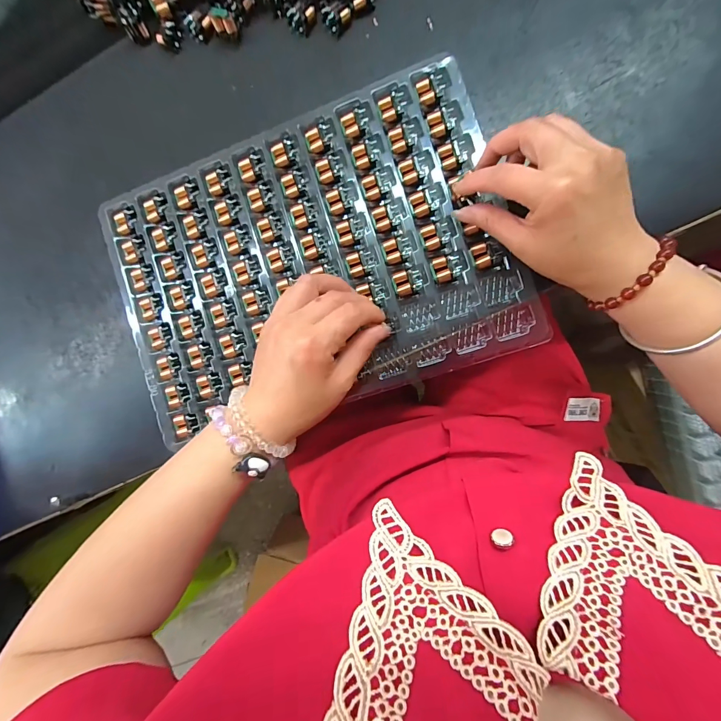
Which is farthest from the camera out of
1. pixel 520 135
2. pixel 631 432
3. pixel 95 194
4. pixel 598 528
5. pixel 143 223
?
pixel 631 432

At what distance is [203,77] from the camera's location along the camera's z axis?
1.074ft

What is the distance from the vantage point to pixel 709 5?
25.9cm

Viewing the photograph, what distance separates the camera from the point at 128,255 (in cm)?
31.6

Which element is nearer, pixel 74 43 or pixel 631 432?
pixel 74 43

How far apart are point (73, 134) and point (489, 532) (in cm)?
50.1

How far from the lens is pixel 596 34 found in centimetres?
27.0

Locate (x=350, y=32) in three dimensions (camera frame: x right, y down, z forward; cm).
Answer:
(-0.9, -28.5, 29.8)

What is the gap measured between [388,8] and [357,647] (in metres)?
0.450

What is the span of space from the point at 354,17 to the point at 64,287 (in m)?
0.366

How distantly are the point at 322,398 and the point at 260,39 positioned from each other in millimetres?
332

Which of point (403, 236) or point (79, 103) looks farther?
point (79, 103)

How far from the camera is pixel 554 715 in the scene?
151 millimetres

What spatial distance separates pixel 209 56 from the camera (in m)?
0.319

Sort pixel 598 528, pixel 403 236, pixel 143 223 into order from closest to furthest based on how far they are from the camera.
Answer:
pixel 598 528 → pixel 403 236 → pixel 143 223

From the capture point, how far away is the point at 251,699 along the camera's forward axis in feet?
0.457

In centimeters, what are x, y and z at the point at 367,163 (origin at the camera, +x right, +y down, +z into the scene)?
(0.6, -16.3, 28.3)

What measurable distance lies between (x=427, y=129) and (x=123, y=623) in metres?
0.399

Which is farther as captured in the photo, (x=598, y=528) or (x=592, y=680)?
(x=598, y=528)

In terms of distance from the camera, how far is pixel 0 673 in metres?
0.191

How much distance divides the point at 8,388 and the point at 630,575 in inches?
20.94

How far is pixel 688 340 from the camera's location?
0.224 meters

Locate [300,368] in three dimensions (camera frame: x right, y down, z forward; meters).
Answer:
(-0.037, 0.005, 0.212)
